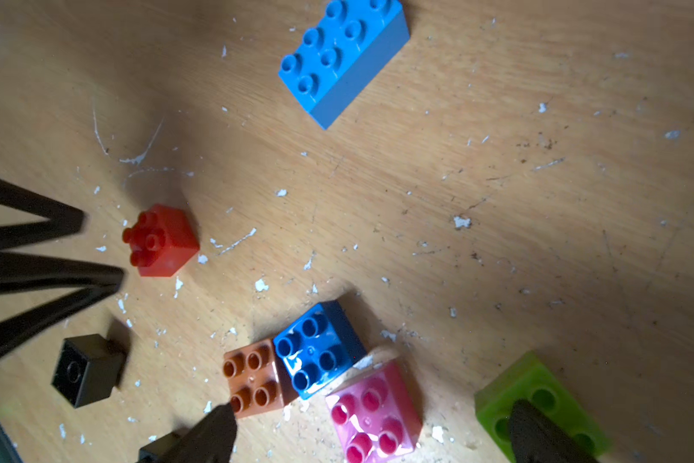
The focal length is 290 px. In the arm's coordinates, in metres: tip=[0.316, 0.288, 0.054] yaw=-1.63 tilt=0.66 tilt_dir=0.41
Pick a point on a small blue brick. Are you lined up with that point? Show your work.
Small blue brick: at (317, 348)
Spot straight below the gripper: (387, 390)
Offset right in the image: about -0.034 m
Offset up in the image: about 0.014 m
Image right, in the arm's axes = (cos(yaw), sin(yaw)) = (cos(-1.63), sin(-1.63)) = (-0.059, -0.998)
Image up, in the arm's axes = (-sin(yaw), cos(yaw)) = (0.998, -0.059)
Move = offset right * image right + offset up * image up = -0.034 * (-0.059, -0.998) + 0.014 * (0.998, -0.059) = (0.016, 0.033) m
Target = tip + move = (0.316, 0.288) + (0.016, 0.033) = (0.332, 0.321) m
Length of the move = sqrt(0.016^2 + 0.033^2) = 0.037 m
Lined up (within 0.02 m)? 0.037 >= 0.02, so no
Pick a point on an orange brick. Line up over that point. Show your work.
Orange brick: at (253, 378)
Spot straight below the gripper: (387, 390)
Offset right in the image: about -0.070 m
Offset up in the image: about -0.002 m
Image right, in the arm's axes = (cos(yaw), sin(yaw)) = (cos(-1.63), sin(-1.63)) = (-0.059, -0.998)
Image up, in the arm's axes = (-sin(yaw), cos(yaw)) = (0.998, -0.059)
Move = offset right * image right + offset up * image up = -0.070 * (-0.059, -0.998) + (-0.002) * (0.998, -0.059) = (0.002, 0.070) m
Target = tip + move = (0.316, 0.288) + (0.002, 0.070) = (0.318, 0.358) m
Length of the move = sqrt(0.002^2 + 0.070^2) = 0.070 m
Lined up before moving (within 0.02 m)? 0.070 >= 0.02, so no
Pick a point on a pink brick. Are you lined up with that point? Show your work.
Pink brick: at (373, 414)
Spot straight below the gripper: (387, 390)
Offset right in the image: about -0.006 m
Offset up in the image: about -0.009 m
Image right, in the arm's axes = (cos(yaw), sin(yaw)) = (cos(-1.63), sin(-1.63)) = (-0.059, -0.998)
Image up, in the arm's axes = (-sin(yaw), cos(yaw)) = (0.998, -0.059)
Move = offset right * image right + offset up * image up = -0.006 * (-0.059, -0.998) + (-0.009) * (0.998, -0.059) = (-0.009, 0.007) m
Target = tip + move = (0.316, 0.288) + (-0.009, 0.007) = (0.307, 0.295) m
Length of the move = sqrt((-0.009)^2 + 0.007^2) = 0.011 m
Lined up (within 0.02 m)? 0.011 < 0.02, so yes
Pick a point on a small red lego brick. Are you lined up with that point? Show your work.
Small red lego brick: at (160, 240)
Spot straight below the gripper: (387, 390)
Offset right in the image: about -0.139 m
Offset up in the image: about 0.066 m
Image right, in the arm's axes = (cos(yaw), sin(yaw)) = (cos(-1.63), sin(-1.63)) = (-0.059, -0.998)
Image up, in the arm's axes = (-sin(yaw), cos(yaw)) = (0.998, -0.059)
Move = offset right * image right + offset up * image up = -0.139 * (-0.059, -0.998) + 0.066 * (0.998, -0.059) = (0.074, 0.135) m
Target = tip + move = (0.316, 0.288) + (0.074, 0.135) = (0.390, 0.423) m
Length of the move = sqrt(0.074^2 + 0.135^2) = 0.154 m
Lined up (within 0.02 m)? 0.154 >= 0.02, so no
